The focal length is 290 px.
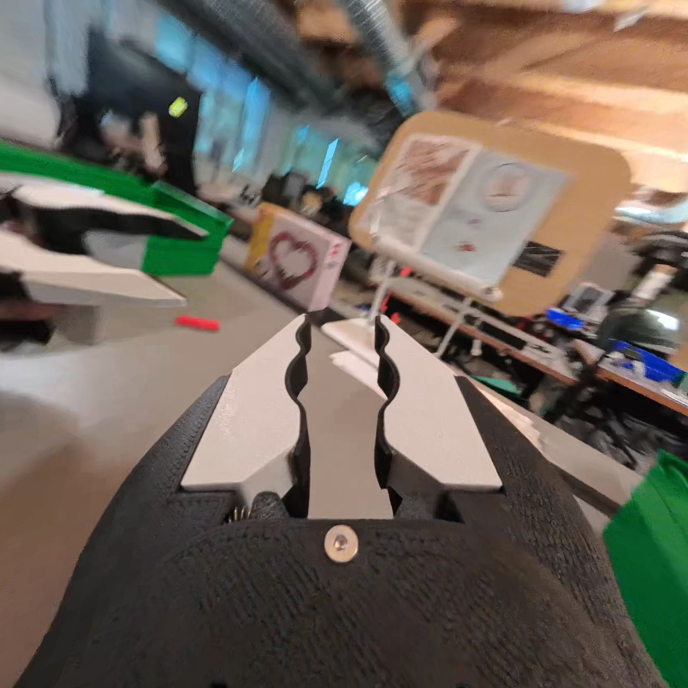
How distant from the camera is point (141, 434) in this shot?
21.3cm

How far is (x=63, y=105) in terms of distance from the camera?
2.788 m

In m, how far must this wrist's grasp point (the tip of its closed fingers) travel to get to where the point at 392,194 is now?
0.402

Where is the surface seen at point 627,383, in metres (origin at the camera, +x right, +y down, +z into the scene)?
(1.228, 0.173, 1.250)

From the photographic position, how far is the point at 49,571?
0.445 ft

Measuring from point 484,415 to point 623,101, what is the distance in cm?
599.5

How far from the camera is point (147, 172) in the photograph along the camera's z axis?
309.9 cm

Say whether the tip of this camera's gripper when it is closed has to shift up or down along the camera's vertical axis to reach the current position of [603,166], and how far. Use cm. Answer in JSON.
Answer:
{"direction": "up", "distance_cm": 21.0}

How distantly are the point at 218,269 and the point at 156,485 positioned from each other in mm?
581

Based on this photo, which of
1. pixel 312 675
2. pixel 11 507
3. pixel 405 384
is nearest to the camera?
pixel 312 675

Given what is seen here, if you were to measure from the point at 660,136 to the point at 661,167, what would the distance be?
1166 mm

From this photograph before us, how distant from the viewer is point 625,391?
4.373ft

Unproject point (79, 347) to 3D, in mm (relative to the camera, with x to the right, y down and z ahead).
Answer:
(-243, 3, 265)

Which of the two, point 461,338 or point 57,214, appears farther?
point 461,338

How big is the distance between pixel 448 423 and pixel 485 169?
46.8 centimetres

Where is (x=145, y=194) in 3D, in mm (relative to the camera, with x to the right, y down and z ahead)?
(-379, -286, 552)

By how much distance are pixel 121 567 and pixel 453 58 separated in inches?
216.80

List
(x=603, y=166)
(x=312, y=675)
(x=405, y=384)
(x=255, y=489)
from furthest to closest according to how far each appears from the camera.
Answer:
(x=603, y=166) → (x=405, y=384) → (x=255, y=489) → (x=312, y=675)

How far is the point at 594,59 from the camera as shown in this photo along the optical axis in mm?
3088

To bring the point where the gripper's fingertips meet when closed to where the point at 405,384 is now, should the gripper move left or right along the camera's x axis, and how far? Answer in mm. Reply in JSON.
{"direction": "right", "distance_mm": 20}

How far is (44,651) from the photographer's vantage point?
0.139 ft

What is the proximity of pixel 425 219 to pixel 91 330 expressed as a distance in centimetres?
42.9

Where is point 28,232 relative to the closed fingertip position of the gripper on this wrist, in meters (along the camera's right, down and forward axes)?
(-0.196, -0.056, 0.027)

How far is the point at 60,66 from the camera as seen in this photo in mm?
3815

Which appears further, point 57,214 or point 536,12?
point 536,12

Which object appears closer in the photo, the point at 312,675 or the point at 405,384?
the point at 312,675

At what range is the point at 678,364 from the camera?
1.297m
